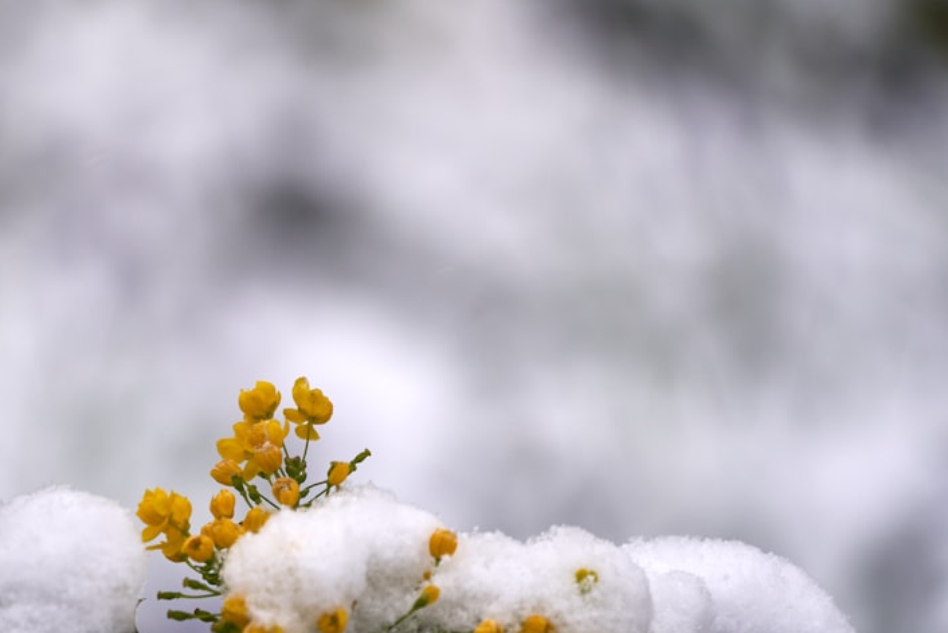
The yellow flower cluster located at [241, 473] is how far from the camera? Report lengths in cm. 33.8 cm
